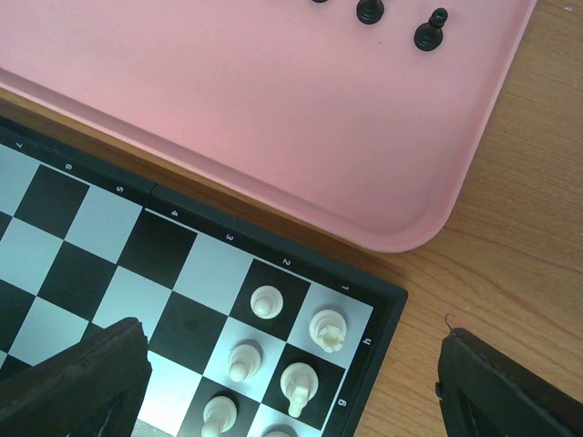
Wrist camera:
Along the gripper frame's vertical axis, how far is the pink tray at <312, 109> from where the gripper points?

Up 3.9 centimetres.

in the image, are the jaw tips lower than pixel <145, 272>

Yes.

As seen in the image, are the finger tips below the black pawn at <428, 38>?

Yes.

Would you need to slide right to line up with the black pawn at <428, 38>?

Yes.

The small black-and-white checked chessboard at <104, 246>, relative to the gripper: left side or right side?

Left.

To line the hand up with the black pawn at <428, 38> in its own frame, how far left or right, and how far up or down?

Right 7.2 centimetres, up 7.6 centimetres.

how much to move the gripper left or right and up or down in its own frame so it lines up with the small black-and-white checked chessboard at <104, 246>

Left 10.0 centimetres, down 2.1 centimetres.

